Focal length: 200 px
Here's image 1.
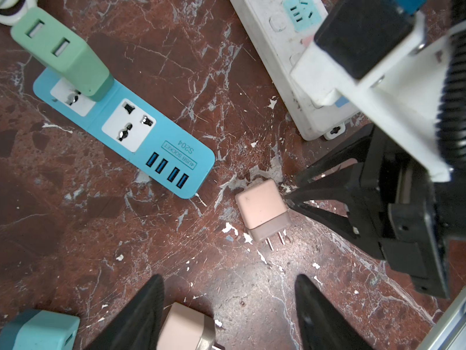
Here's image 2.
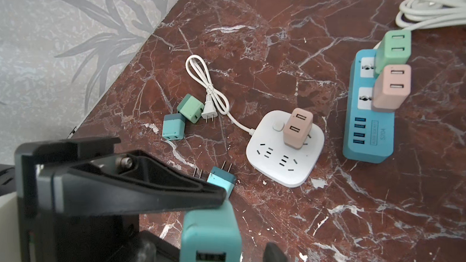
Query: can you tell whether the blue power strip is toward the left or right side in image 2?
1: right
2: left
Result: 1
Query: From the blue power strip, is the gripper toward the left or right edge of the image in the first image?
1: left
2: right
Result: 2
